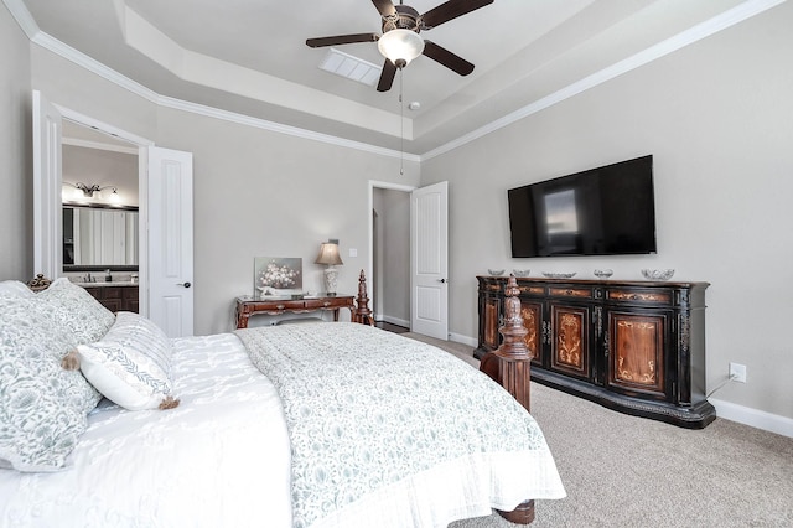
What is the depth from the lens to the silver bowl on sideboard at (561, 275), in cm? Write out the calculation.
Opposite edges: (543, 275), (576, 275)
Physical span parallel to the image plane ≈ 31.8 cm
Span in the image = 576 - 543 = 33 px
Focal length ≈ 350 px
Depth = focal length * physical span / span in the image = 350 * 31.8 / 33 = 337.3 cm
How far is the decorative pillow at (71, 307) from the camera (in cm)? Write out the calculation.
Opposite edges: (53, 281), (102, 337)
Physical span parallel to the image plane ≈ 31.2 cm
Span in the image = sqrt((102 - 53)^2 + (337 - 281)^2) = 74 px
Depth = focal length * physical span / span in the image = 350 * 31.2 / 74 = 147.6 cm
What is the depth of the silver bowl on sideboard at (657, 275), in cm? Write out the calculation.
Opposite edges: (641, 274), (674, 274)
Physical span parallel to the image plane ≈ 25.7 cm
Span in the image = 674 - 641 = 33 px
Depth = focal length * physical span / span in the image = 350 * 25.7 / 33 = 272.6 cm
